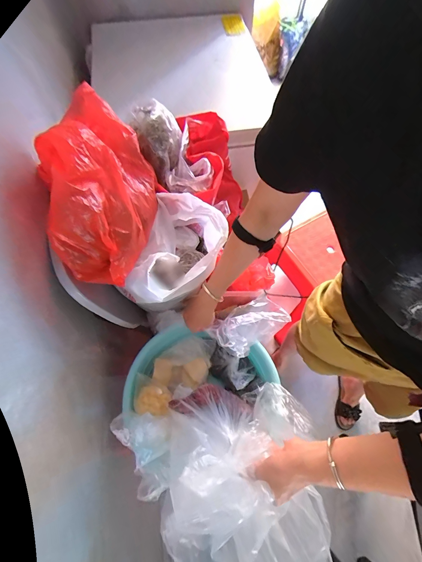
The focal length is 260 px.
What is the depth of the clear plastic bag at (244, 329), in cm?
59.5
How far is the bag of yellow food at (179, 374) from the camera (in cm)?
68.1
